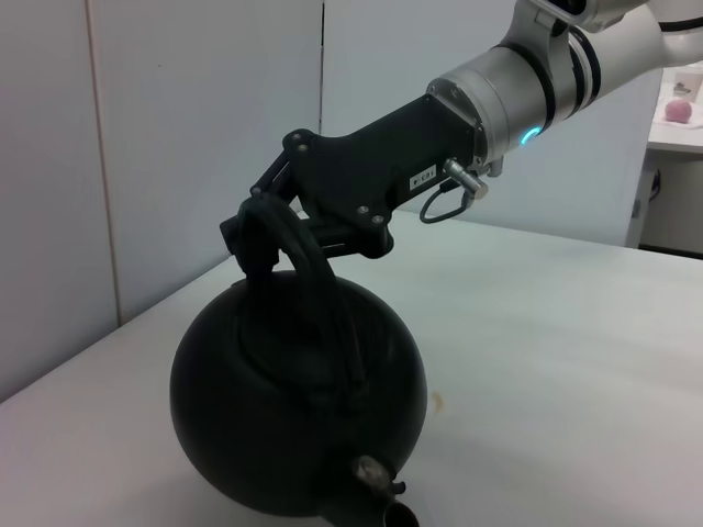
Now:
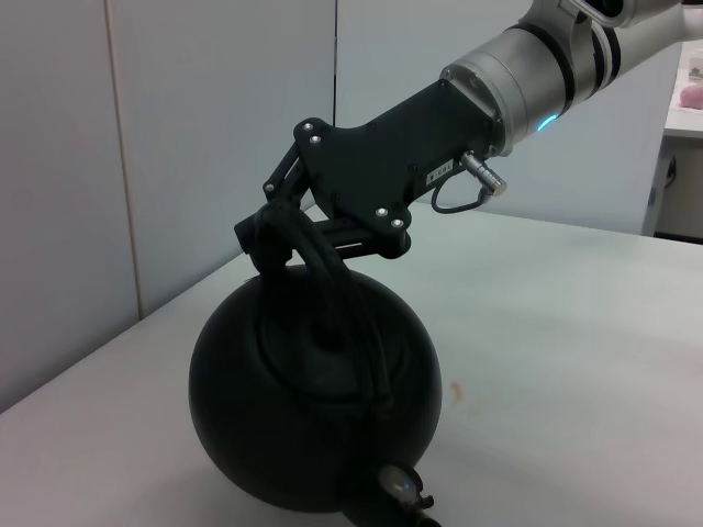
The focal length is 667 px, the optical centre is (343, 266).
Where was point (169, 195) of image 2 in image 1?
[152, 200]
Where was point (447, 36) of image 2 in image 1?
[434, 46]
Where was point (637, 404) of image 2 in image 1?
[621, 412]
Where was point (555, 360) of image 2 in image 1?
[539, 368]
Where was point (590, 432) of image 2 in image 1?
[573, 439]
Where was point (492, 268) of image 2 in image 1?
[477, 276]
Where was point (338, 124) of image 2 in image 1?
[325, 133]
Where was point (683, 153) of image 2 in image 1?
[668, 166]
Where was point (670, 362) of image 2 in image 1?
[654, 371]
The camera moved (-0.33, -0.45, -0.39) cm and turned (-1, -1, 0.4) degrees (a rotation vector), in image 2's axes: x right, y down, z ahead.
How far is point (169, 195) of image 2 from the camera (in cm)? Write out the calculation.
In image 1: (152, 200)
Lens distortion: small
Without the rotation = (152, 200) rotated by (1, 1, -0.4) degrees = (164, 190)
Shift in x = 164 - 169 = -5 px, too small to triangulate
Depth ≈ 59.5 cm
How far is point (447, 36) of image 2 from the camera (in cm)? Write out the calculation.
In image 1: (434, 46)
Lens distortion: small
Without the rotation = (434, 46) rotated by (1, 1, -0.4) degrees = (445, 32)
Shift in y = 32 - 36 = -4 px, too small to triangulate
Depth ≈ 79.6 cm
